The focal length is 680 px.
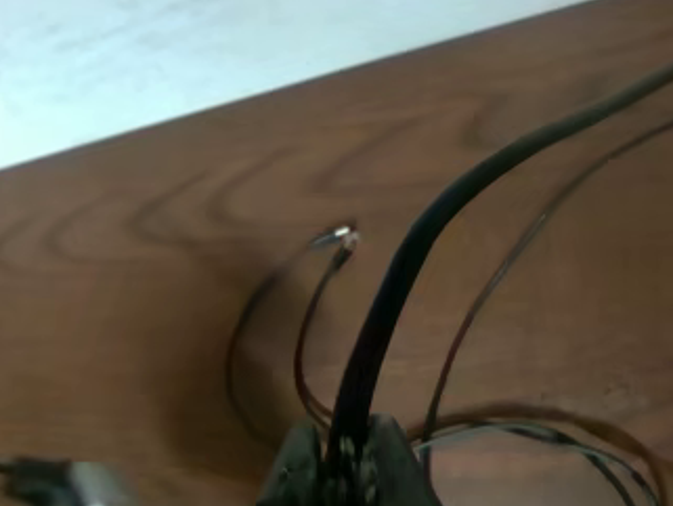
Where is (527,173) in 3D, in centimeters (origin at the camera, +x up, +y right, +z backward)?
(6.2, 14.7, -52.3)

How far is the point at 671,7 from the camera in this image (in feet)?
1.672

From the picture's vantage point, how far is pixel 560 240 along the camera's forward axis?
1.640 feet

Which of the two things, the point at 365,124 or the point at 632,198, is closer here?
the point at 632,198

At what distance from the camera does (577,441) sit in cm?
46.0

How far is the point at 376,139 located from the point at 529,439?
0.270 metres

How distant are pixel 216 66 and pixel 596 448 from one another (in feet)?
1.407

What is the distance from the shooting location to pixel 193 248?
24.90 inches

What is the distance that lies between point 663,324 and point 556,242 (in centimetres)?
9.1

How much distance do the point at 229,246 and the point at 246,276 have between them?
35 mm

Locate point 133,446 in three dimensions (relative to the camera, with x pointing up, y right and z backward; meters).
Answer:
(-0.170, -0.179, -0.603)

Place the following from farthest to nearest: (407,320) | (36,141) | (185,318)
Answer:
(36,141)
(185,318)
(407,320)

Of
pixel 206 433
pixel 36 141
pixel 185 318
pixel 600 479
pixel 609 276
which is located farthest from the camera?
pixel 36 141

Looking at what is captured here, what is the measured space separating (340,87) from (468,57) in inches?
4.60

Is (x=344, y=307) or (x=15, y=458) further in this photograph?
(x=15, y=458)

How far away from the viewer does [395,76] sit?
23.30 inches

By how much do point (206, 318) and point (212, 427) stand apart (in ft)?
0.309

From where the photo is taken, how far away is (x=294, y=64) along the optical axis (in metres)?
0.603

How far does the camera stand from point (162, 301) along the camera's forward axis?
0.630 meters

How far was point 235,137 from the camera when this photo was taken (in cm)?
64.5

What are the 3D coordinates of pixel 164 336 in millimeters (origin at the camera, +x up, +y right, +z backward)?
(-76, -156, -619)

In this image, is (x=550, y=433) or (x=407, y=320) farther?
(x=407, y=320)

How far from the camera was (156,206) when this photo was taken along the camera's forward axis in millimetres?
663
